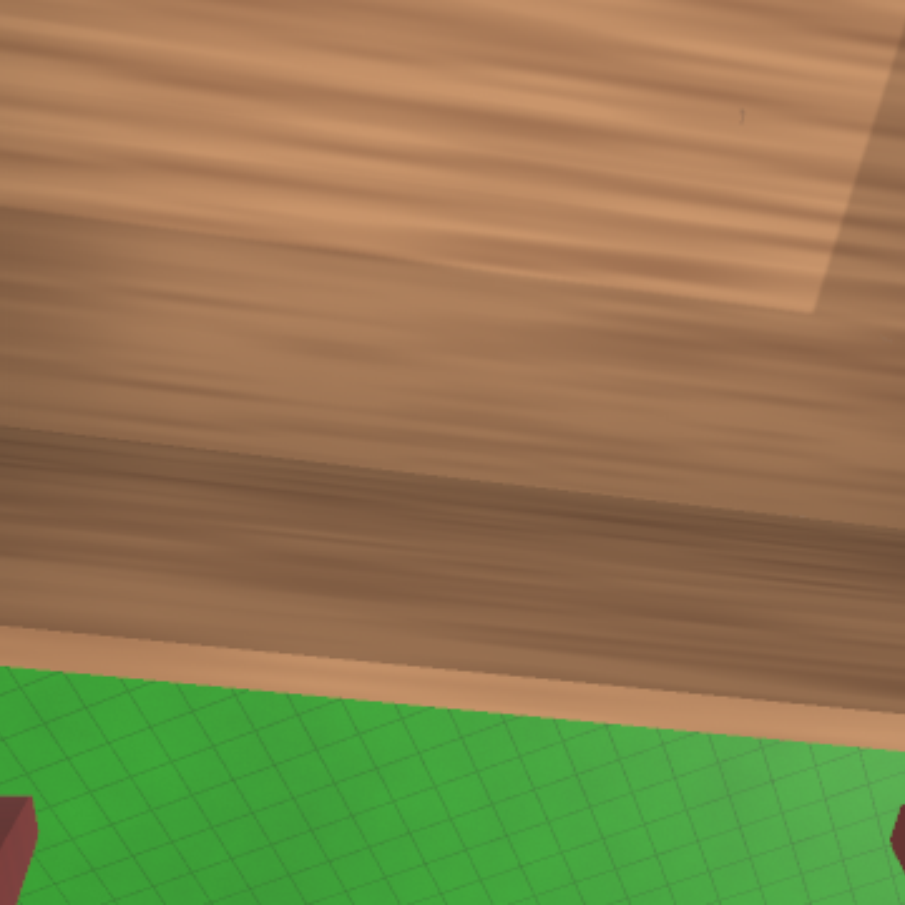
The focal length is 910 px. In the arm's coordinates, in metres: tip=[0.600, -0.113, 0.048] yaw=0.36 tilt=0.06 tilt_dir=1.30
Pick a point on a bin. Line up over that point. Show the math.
Bin: pixel (466, 353)
Where the gripper would land: (379, 397)
Offset right in the picture ~ 0.017 m
Offset up in the picture ~ 0.009 m
Picture right, in the arm's axes = (cos(yaw), sin(yaw)) = (cos(0.36), sin(0.36)) = (0.936, 0.352)
Picture up, in the arm's axes = (-sin(yaw), cos(yaw)) = (-0.352, 0.936)
Move = offset right * picture right + offset up * picture up = 0.017 * (0.936, 0.352) + 0.009 * (-0.352, 0.936) = (0.013, 0.014) m
New position = tip + move = (0.600, -0.113) + (0.013, 0.014) = (0.613, -0.099) m
Length of the move = sqrt(0.013**2 + 0.014**2) = 0.019 m
Lined up before moving (within 0.02 m)? 0.019 < 0.02, so yes
